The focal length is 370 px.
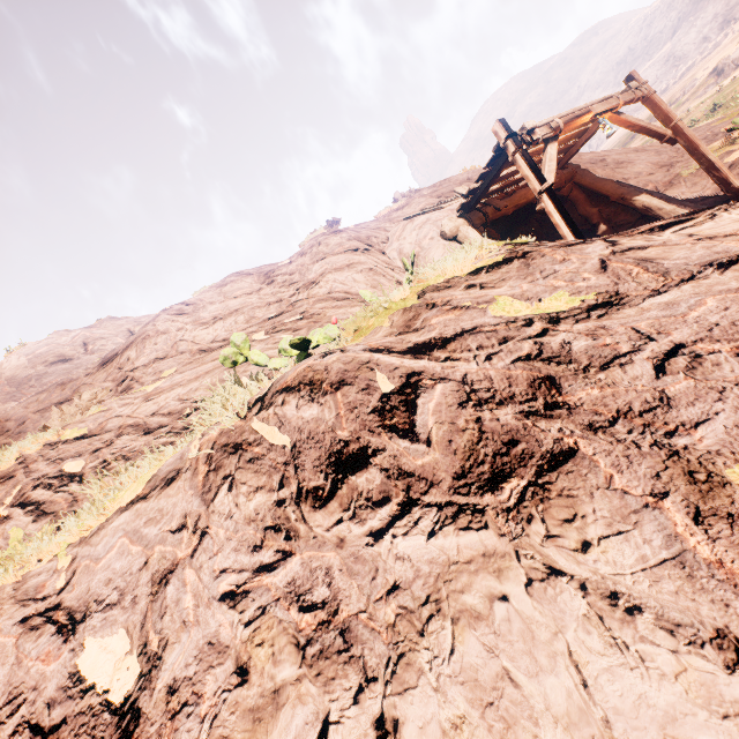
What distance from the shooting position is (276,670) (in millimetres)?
1225

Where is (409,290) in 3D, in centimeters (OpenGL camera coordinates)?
(29, 58, -270)

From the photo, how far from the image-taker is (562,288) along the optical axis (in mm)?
2068

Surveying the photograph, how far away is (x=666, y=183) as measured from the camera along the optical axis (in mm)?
10672

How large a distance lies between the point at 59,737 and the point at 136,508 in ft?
3.17

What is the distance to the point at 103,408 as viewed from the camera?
22.3ft

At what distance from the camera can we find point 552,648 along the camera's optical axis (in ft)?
3.13

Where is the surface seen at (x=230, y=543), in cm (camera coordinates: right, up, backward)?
(-63, -78, -167)

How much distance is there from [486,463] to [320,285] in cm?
798

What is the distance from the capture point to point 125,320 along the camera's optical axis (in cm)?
3281

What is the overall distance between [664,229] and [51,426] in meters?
8.89

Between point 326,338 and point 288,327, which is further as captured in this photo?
point 288,327

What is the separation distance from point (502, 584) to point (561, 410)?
675 millimetres

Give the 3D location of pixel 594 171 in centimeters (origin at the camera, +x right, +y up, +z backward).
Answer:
(728, 642, -1198)

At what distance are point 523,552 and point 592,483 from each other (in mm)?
320

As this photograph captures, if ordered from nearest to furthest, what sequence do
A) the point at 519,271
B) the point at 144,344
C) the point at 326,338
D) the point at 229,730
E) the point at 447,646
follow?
the point at 447,646 < the point at 229,730 < the point at 519,271 < the point at 326,338 < the point at 144,344

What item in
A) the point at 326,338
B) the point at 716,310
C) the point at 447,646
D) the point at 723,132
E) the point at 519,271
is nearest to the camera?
the point at 447,646

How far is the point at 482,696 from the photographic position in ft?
3.16

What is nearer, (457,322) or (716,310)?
(716,310)

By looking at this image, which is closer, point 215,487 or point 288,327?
point 215,487

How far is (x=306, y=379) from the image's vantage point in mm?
2076

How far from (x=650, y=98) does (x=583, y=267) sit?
1024 cm

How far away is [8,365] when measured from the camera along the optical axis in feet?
90.2
